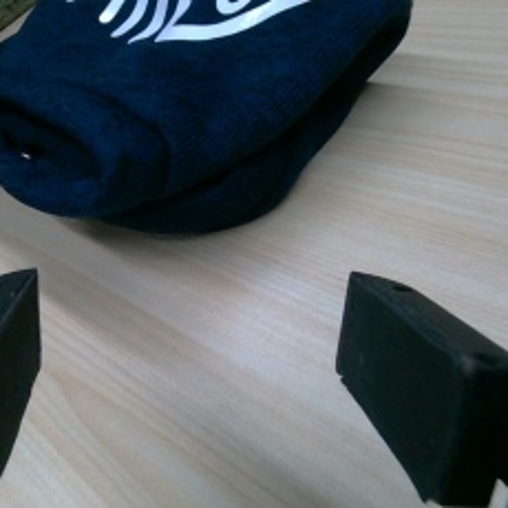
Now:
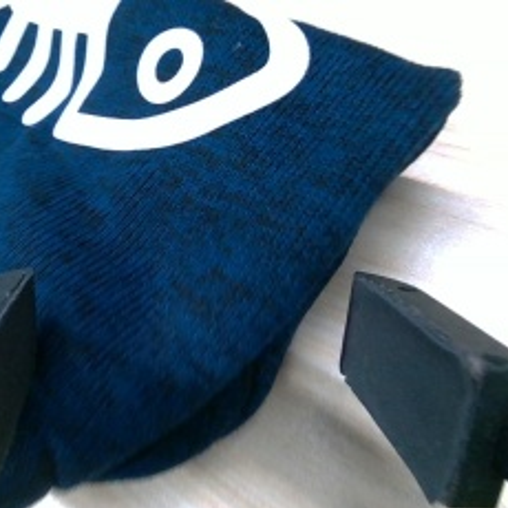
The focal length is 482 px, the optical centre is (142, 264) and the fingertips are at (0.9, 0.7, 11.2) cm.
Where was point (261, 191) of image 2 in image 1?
[296, 39]
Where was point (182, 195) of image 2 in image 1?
[245, 52]
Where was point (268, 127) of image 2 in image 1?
[300, 14]
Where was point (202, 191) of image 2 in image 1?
[258, 47]
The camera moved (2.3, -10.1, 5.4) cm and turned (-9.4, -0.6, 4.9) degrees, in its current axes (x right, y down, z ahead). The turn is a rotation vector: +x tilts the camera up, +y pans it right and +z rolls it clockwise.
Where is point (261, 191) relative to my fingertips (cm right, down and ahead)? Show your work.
Match in image 1: (296, 39)
Lens distortion: small
Corrected for the turn = (296, 39) rotated by (9.4, 0.6, -4.9) degrees = (292, -82)
Disparity in y = -82 - 191 = -273 px
Pixels from centre = -82 - 264 = -346 px
Depth = (focal length × move down - pixels from centre × move ahead) / disparity = (482 × (-10.1) - (-346) × 5.4) / (-273) = (-4868.2 - (-1868.4)) / (-273) = -2999.8 / (-273) = 11.0 cm
Right of the camera = (x - centre x) × depth / focal length = (261 - 142) × 11.0 / 482 = 2.7 cm
Down from the camera = (y - centre y) × depth / focal length = (191 - 264) × 11.0 / 482 = -1.7 cm
Offset = (right, down, depth) - fingertips = (2.7, -1.7, 11.0) - (0.9, 0.7, 11.2) = (1.8, -2.4, -0.2) cm
Would the fingertips close on that exact spot? no
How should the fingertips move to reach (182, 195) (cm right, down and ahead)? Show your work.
Match in image 1: (245, 52)
Lens distortion: small
Corrected for the turn = (245, 52) rotated by (9.4, 0.6, -4.9) degrees = (236, -61)
Disparity in y = -61 - 195 = -256 px
Pixels from centre = -61 - 264 = -325 px
Depth = (focal length × move down - pixels from centre × move ahead) / disparity = (482 × (-10.1) - (-325) × 5.4) / (-256) = (-4868.2 - (-1755)) / (-256) = -3113.2 / (-256) = 12.2 cm
Right of the camera = (x - centre x) × depth / focal length = (182 - 142) × 12.2 / 482 = 1.0 cm
Down from the camera = (y - centre y) × depth / focal length = (195 - 264) × 12.2 / 482 = -1.7 cm
Offset = (right, down, depth) - fingertips = (1.0, -1.7, 12.2) - (0.9, 0.7, 11.2) = (0.1, -2.4, 1.0) cm
Would the fingertips close on that exact spot? no
